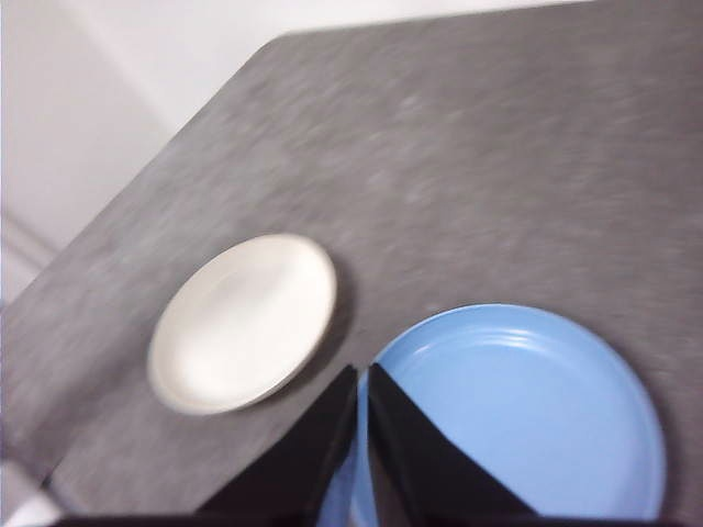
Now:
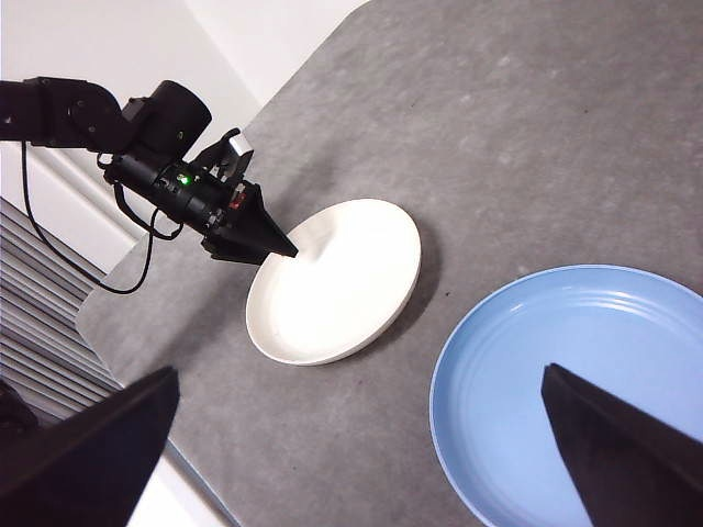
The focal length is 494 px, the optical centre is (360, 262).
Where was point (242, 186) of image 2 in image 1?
moved
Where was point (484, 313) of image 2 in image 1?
[396, 352]
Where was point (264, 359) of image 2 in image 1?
[172, 405]
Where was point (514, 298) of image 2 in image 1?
[423, 335]
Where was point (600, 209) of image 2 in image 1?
[499, 246]
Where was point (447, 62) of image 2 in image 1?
[358, 99]
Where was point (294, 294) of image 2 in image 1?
[205, 336]
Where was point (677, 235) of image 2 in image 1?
[566, 271]
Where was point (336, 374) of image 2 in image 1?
[249, 421]
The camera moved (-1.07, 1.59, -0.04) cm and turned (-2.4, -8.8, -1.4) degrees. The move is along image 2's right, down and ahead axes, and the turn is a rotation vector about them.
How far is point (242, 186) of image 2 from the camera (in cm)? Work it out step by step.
In image 1: it moved, so can't triangulate
Depth by eye ≈ 48.7 cm
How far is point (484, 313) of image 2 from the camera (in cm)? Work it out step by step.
In image 1: (396, 352)
Lens distortion: small
Corrected for the turn = (396, 352) rotated by (2.4, 8.8, 1.4) degrees = (471, 334)
Disparity in y = 334 - 313 = 21 px
Pixels from centre = 334 - 262 = 72 px
Depth = (focal length × move down - pixels from centre × move ahead) / disparity = (494 × 1.59 - 72 × (-0.04)) / 21 = (785.46 - (-2.88)) / 21 = 788.34 / 21 = 37.5 cm
